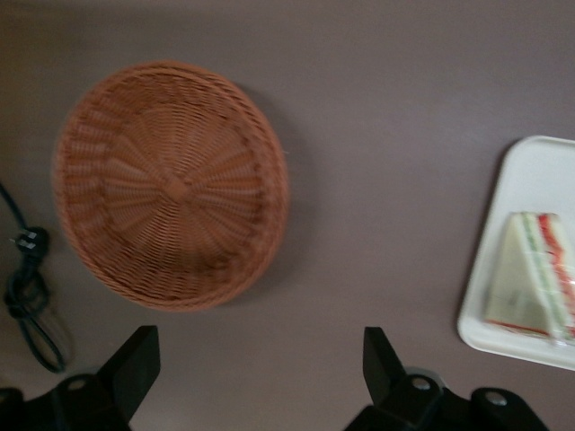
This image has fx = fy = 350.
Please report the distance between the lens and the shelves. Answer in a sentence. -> This photo doesn't show any shelves.
How far is the sandwich from me, looking through this camera? Answer in a sentence. -> The camera is separated from the sandwich by 36.4 centimeters.
Give the pixel coordinates of the tray. -> column 539, row 171
I want to know how far the basket at column 172, row 185 is from the camera. Answer in a sentence. -> The camera is separated from the basket at column 172, row 185 by 44.4 centimeters.
